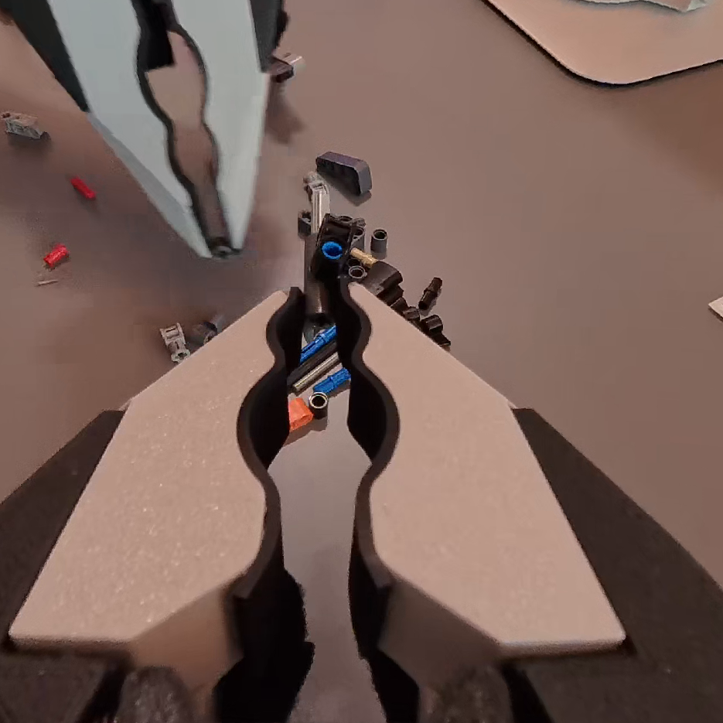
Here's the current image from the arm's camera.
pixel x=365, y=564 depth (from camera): 73 mm
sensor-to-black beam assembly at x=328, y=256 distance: 142 mm
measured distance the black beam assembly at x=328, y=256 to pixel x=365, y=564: 85 mm
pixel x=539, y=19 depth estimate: 402 mm
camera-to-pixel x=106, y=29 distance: 195 mm
